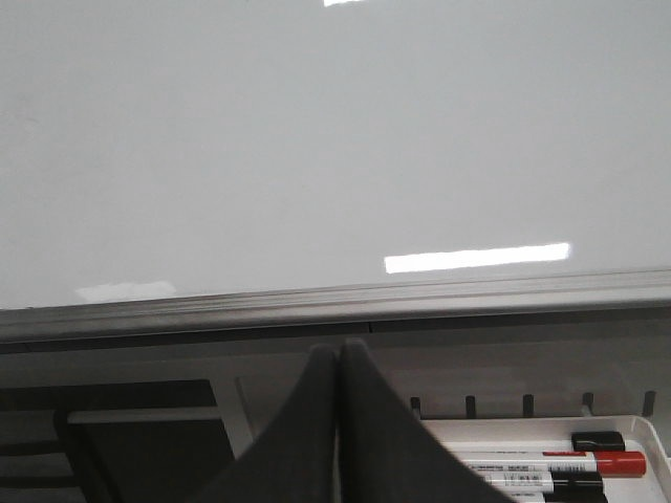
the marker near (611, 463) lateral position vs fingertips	182 mm to the right
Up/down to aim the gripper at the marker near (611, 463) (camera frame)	Down
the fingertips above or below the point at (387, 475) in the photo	Above
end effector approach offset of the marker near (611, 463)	168 mm
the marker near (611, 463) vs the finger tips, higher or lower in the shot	Lower
